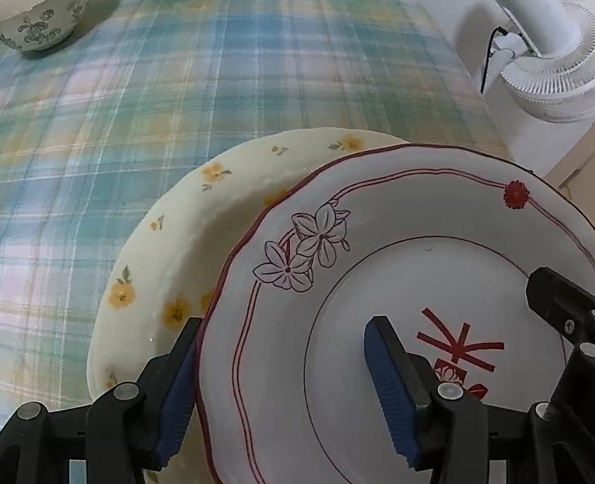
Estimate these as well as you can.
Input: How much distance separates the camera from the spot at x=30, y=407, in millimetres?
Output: 59 mm
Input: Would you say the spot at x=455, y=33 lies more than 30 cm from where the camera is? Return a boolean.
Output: true
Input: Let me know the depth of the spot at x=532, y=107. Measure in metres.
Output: 0.458 m
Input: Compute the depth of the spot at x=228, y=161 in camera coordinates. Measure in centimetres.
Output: 15.0 cm
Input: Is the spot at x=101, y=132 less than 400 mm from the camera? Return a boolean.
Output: true
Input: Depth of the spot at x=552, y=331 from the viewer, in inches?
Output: 4.6 in
